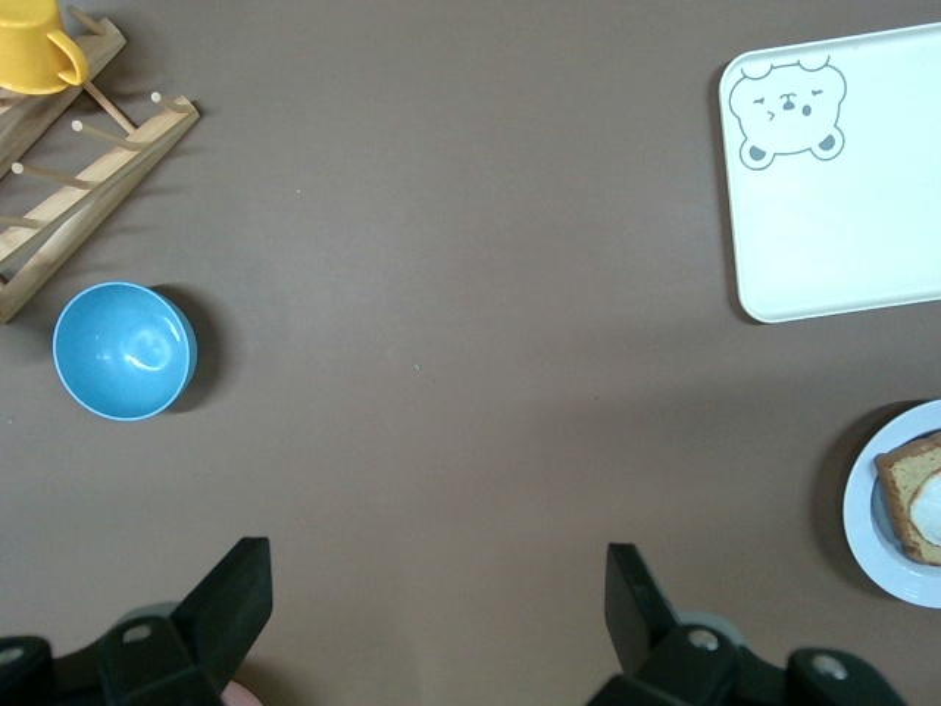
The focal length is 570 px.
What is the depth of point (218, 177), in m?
0.585
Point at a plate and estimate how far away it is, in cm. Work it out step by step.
Location: (831, 136)
Endpoints: (827, 40), (853, 309)
Span in the image = sqrt((853 - 827)^2 + (309 - 40)^2) = 270 px
Real span: about 26.8 cm
Distance from the camera = focal length * real span / span in the image = 570 * 26.8 / 270 = 56.6 cm
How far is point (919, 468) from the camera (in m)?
0.555
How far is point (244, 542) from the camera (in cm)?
14.5
